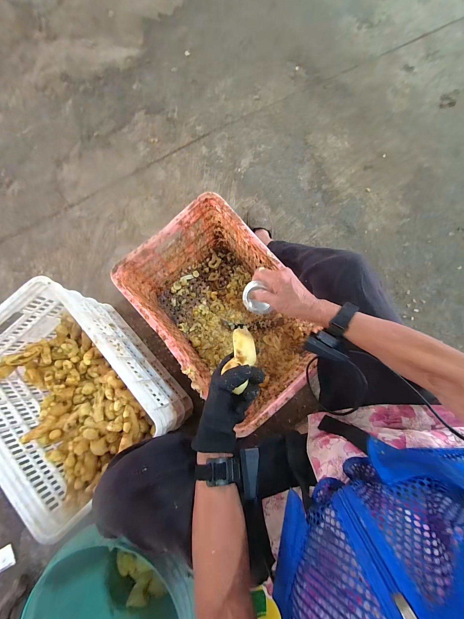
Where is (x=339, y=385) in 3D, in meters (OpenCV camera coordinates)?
(0.216, 0.154, 0.470)

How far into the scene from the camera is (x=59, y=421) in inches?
26.19

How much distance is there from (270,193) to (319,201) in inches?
7.30

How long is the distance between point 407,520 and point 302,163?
106.3 centimetres

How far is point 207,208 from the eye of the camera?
68.6 cm

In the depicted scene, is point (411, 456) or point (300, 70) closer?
point (411, 456)

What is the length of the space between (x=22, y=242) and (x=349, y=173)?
129.4cm

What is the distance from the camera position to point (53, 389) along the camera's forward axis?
771 millimetres

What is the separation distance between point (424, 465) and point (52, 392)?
94.6 cm

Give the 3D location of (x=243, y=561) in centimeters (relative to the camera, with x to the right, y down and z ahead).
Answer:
(1.5, 34.5, 31.5)

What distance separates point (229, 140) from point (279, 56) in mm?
436

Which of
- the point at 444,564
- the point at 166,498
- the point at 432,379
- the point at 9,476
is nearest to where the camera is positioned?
the point at 444,564

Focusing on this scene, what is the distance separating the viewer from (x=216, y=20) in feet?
3.566

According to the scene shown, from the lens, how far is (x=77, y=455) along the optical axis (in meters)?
0.614

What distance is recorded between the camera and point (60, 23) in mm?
1192

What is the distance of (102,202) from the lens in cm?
98.5

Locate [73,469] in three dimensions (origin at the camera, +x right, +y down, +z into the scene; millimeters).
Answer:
(-398, 404, 602)

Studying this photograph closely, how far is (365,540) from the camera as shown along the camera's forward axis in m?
0.209

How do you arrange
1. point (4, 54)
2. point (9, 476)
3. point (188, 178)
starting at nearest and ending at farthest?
point (9, 476) → point (188, 178) → point (4, 54)

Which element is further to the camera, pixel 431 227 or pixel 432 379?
pixel 431 227

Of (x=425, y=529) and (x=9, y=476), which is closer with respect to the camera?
(x=425, y=529)

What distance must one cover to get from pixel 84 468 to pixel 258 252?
71.0 cm

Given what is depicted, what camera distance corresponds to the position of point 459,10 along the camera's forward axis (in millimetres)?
1085
